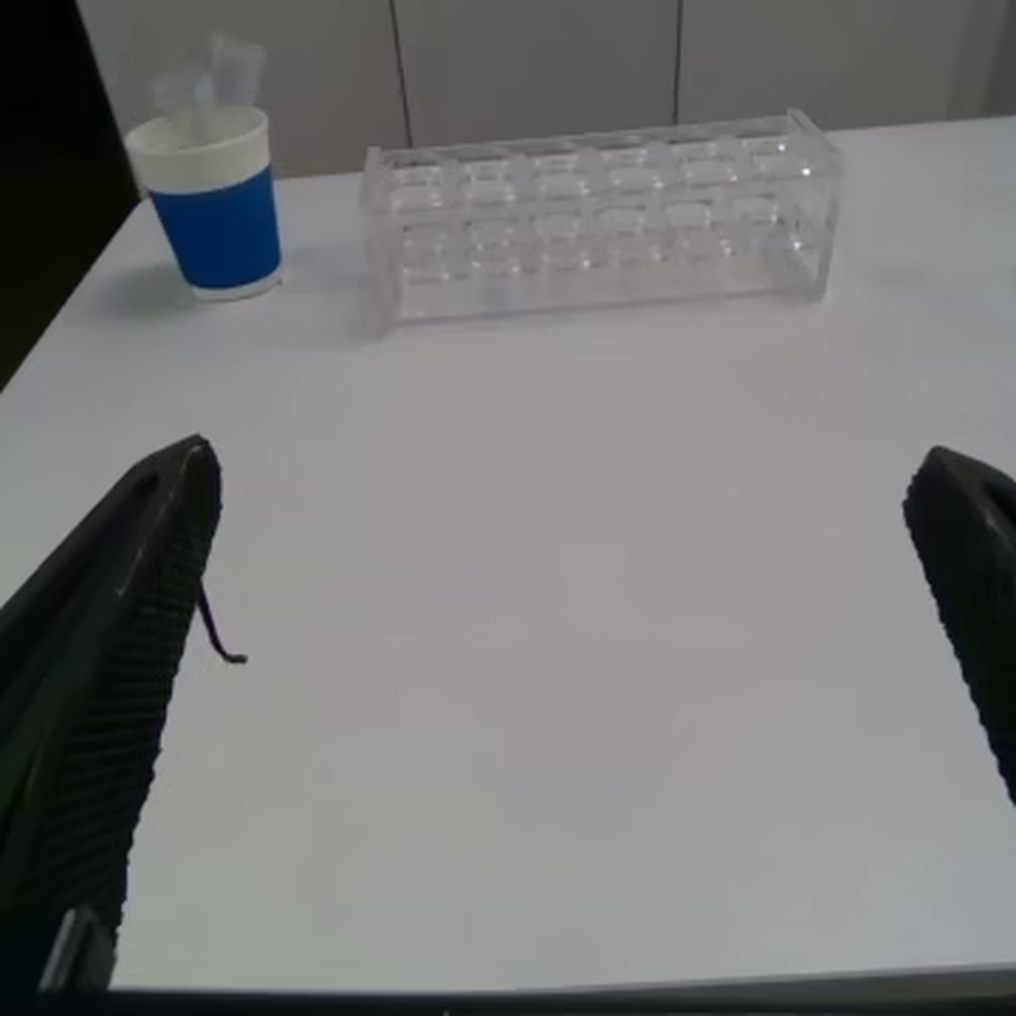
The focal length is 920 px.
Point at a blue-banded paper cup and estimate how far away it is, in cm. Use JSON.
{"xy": [207, 182], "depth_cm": 48.6}
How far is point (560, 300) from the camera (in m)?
0.486
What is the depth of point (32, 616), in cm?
8.5
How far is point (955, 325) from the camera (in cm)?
44.6
